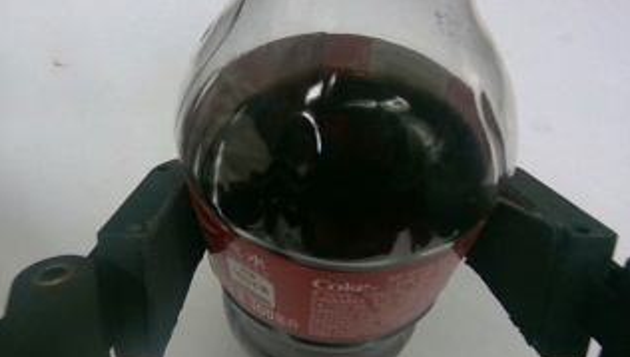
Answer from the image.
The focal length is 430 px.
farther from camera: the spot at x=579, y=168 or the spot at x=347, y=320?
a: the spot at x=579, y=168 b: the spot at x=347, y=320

a

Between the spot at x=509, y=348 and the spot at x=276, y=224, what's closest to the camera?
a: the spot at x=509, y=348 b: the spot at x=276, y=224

b

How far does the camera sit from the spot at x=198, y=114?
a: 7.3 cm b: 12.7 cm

a

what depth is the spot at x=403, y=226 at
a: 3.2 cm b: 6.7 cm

b

